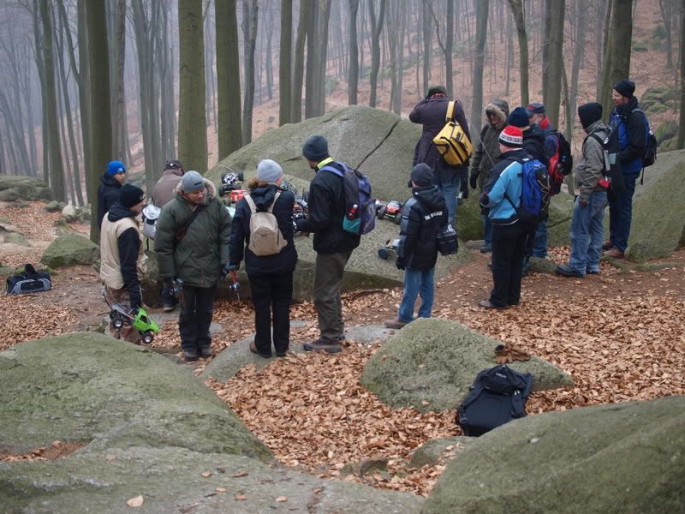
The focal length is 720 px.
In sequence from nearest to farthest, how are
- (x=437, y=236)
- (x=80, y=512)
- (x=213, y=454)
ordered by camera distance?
(x=80, y=512), (x=213, y=454), (x=437, y=236)

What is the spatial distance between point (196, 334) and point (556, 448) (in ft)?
17.7

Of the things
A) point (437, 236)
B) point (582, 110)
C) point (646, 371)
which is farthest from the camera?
point (582, 110)

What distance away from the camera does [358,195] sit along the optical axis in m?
6.96

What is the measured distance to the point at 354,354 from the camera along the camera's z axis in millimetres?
7219

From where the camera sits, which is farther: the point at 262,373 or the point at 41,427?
the point at 262,373

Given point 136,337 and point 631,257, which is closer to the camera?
point 136,337

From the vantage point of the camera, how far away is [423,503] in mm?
3592

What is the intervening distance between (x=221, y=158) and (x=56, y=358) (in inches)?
427

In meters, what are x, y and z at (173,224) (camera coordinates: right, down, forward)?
(-1.72, -0.33, 7.30)

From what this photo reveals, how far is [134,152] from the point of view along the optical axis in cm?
6169

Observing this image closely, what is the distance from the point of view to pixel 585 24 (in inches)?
1403

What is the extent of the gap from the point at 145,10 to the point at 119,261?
93.0 ft

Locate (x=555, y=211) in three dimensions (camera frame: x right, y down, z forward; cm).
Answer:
(355, -76, 1198)

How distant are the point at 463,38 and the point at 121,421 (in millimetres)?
60488

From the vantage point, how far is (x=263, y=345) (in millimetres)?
7211

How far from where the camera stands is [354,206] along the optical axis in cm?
690

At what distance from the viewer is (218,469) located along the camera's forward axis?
3.98 m

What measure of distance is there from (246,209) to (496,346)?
2.64 meters

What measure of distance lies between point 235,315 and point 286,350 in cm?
283

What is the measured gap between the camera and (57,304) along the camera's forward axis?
456 inches

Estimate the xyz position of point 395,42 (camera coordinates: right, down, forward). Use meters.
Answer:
(2.72, -11.07, 37.09)
